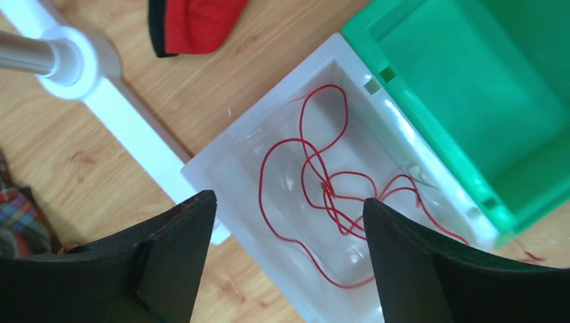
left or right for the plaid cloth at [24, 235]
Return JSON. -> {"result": "left"}
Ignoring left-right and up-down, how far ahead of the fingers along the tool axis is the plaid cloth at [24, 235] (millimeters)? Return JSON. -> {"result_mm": 26}
